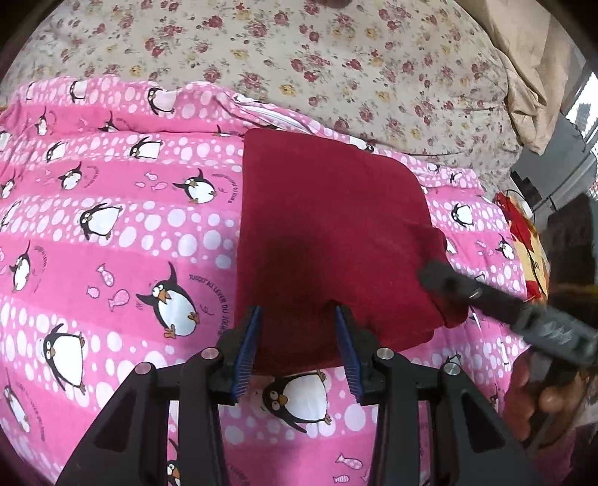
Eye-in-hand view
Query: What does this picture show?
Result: A folded dark red cloth lies on a pink penguin-print fabric, with black gripper jaws in front of it and a floral fabric behind.
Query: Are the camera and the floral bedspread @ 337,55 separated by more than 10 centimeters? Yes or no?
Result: yes
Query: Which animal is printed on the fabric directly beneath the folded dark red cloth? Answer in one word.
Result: Penguin
